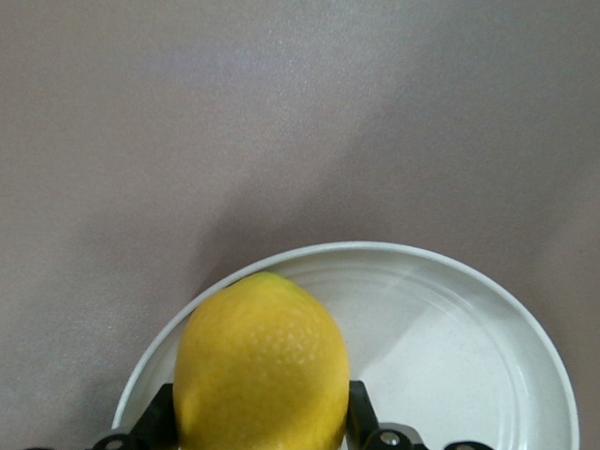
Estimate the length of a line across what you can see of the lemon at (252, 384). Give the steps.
True size ≈ 5.9 cm
Edge pixels: (174, 384), (347, 384)
Apparent size = 347 - 174 = 173 px
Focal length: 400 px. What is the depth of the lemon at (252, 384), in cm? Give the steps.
Distance = focal length * true size / apparent size = 400 * 5.9 / 173 = 13.6 cm
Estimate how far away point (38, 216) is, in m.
0.172
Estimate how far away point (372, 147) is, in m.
0.176
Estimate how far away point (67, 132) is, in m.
0.167
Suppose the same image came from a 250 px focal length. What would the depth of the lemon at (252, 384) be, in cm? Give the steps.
Distance = focal length * true size / apparent size = 250 * 5.9 / 173 = 8.5 cm
